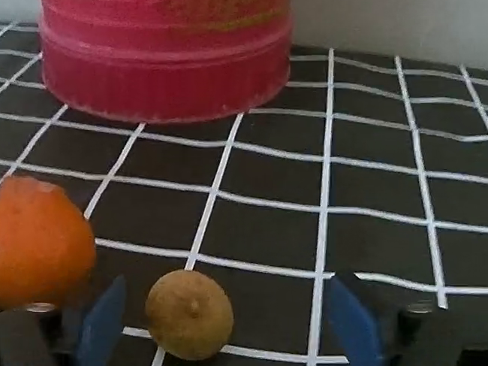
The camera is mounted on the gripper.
(1) From the camera's view, which of left or right makes the statement 'the yellowish fruit seen at (188, 308) lies to the ___ of the large orange seen at (29, 246)' untrue?
Solution: left
(2) Counting the yellowish fruit seen at (188, 308) and the large orange seen at (29, 246), how many lie further left in the image than the large orange seen at (29, 246): none or one?
Solution: none
